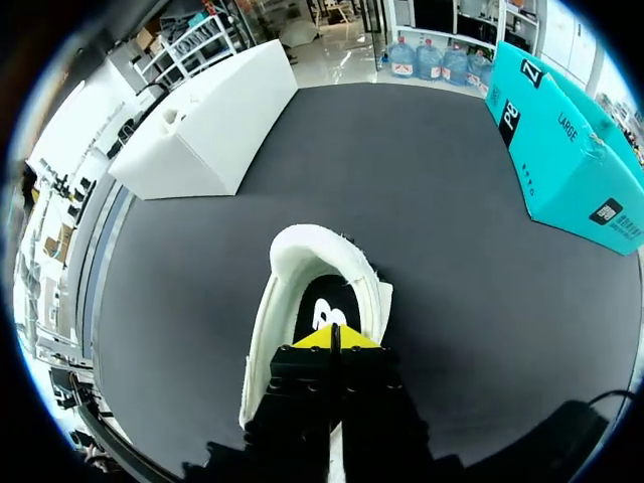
how far apart the surface at (x=426, y=378) and the shoebox @ (x=212, y=121)
Options: 186 mm | 368 mm
368 mm
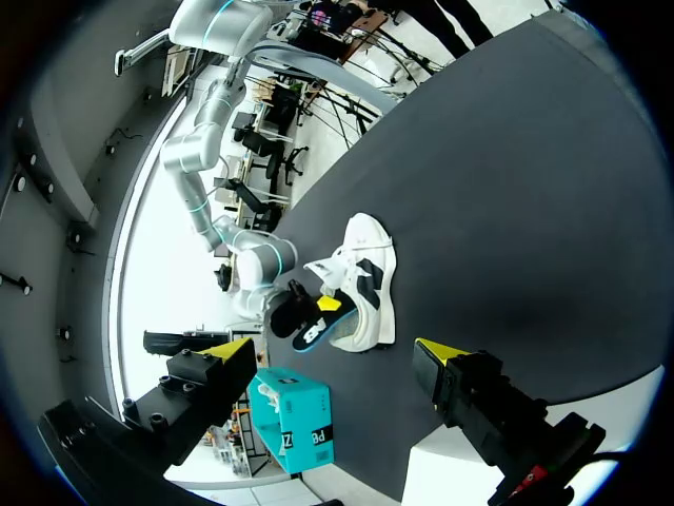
how far apart the shoe @ (x=363, y=278) and the surface at (x=429, y=431)
Options: 326 mm | 823 mm | 518 mm | 1306 mm
326 mm
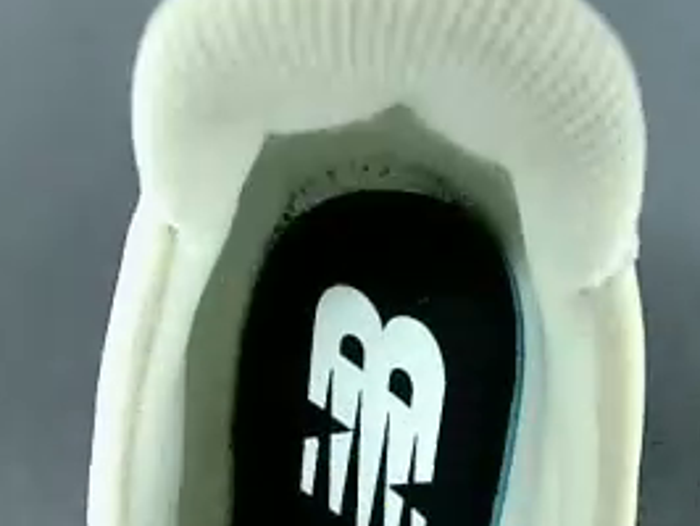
how far apart the surface at (x=669, y=514) and the black insole @ (x=375, y=390)
Options: 74 mm | 111 mm
111 mm
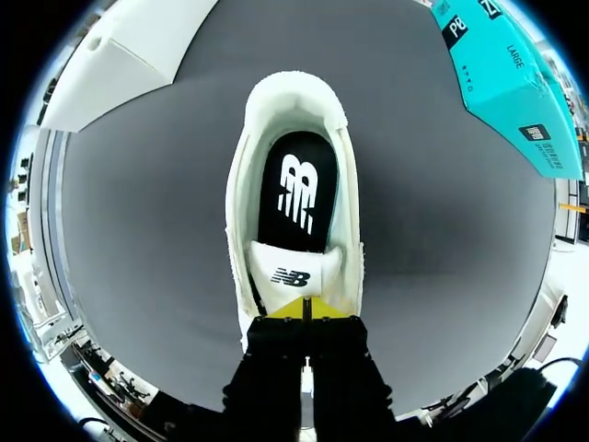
how far apart the surface at (x=403, y=274) and the black insole @ (x=296, y=188)
Options: 79 mm | 161 mm
161 mm
